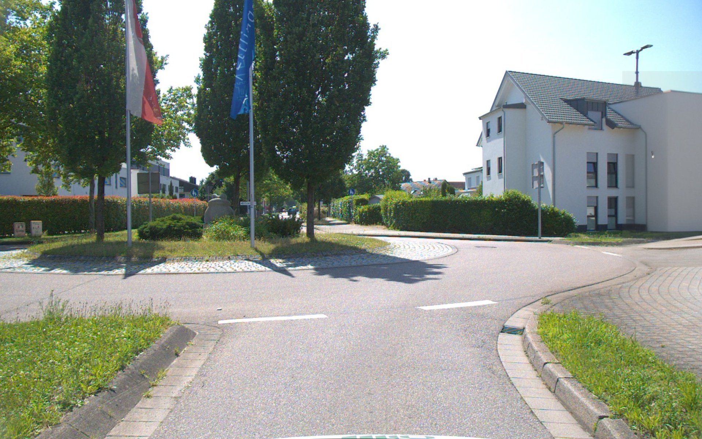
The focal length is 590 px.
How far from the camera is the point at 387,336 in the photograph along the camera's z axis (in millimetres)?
7261

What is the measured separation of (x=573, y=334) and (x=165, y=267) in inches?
405

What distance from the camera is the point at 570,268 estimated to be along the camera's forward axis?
1474cm

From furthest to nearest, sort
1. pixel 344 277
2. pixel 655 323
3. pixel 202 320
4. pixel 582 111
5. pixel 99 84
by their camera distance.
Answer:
pixel 582 111 > pixel 99 84 > pixel 344 277 > pixel 202 320 > pixel 655 323

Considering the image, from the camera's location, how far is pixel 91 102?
59.3 feet

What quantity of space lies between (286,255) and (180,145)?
22.8 metres

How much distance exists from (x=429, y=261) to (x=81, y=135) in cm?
1137

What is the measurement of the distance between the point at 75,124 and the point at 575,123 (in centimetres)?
3001

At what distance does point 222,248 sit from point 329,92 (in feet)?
18.2

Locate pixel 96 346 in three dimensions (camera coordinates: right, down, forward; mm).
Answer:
(-2483, 1185, 5630)

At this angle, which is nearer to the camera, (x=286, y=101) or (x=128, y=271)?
(x=128, y=271)

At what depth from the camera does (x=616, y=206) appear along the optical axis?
40.8 meters

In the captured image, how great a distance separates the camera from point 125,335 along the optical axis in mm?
6107

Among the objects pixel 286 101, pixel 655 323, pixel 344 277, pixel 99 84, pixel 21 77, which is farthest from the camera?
pixel 21 77

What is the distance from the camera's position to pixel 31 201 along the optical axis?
129 feet

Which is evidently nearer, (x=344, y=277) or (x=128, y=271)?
(x=344, y=277)

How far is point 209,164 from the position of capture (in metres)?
25.0

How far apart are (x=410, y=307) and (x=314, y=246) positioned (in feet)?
29.0

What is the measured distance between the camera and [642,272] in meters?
14.0

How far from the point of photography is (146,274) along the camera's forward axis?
43.2ft

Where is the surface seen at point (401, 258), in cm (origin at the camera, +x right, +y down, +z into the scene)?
(126, 113, 1665)

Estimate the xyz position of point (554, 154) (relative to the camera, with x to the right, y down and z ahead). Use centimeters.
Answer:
(1271, -374, 3802)

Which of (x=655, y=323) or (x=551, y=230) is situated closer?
(x=655, y=323)
